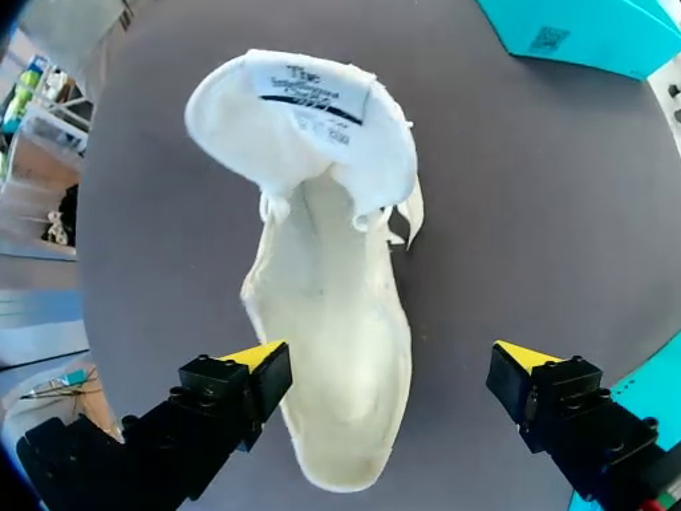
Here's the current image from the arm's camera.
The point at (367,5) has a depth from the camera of 239 millimeters.
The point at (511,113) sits 212 millimeters from the camera.
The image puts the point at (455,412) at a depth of 209 millimeters.
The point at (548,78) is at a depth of 205 millimeters.
